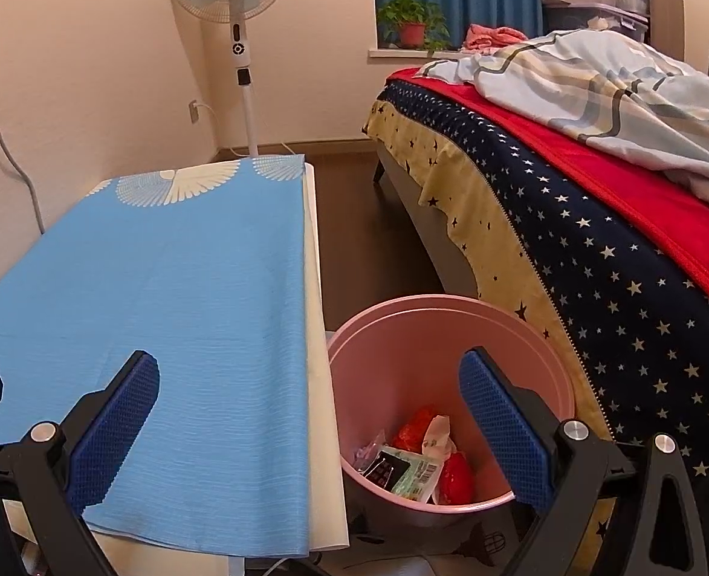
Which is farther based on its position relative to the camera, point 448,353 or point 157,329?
point 448,353

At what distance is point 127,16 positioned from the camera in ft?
2.108

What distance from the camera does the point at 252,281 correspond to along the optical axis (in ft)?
1.255

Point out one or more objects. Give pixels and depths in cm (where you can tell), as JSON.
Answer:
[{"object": "bed", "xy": [639, 217]}, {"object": "pink bin", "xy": [428, 332], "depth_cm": 43.2}, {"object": "standing fan", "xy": [239, 6], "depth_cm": 103.5}]

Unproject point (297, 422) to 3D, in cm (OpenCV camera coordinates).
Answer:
(-3.8, 9.5, 24.7)

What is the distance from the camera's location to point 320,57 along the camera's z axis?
140.5 centimetres

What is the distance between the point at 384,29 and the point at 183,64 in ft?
3.407

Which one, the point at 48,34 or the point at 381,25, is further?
the point at 381,25

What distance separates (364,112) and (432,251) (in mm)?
1121

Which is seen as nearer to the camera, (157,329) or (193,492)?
(193,492)

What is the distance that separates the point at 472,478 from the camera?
0.428 metres

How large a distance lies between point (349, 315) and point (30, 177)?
0.721 meters

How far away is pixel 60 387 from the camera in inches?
9.95

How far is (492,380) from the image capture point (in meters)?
0.096

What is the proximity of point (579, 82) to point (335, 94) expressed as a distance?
131.7cm

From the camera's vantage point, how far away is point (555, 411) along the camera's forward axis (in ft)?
1.025

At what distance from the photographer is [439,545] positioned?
0.392 meters

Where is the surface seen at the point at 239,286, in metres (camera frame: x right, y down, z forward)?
(-0.120, -0.001, 0.378)
